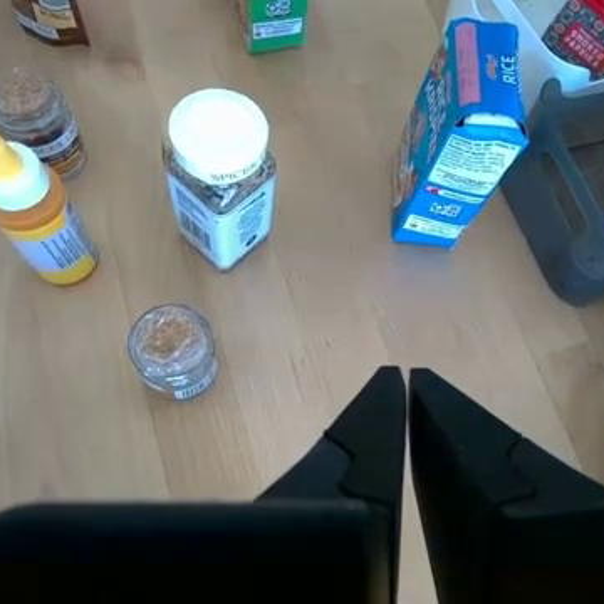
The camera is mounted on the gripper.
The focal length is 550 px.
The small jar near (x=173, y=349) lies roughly 17.7 cm from the fingertips.
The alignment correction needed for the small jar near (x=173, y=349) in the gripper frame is 9.8 cm left and 5.7 cm down.
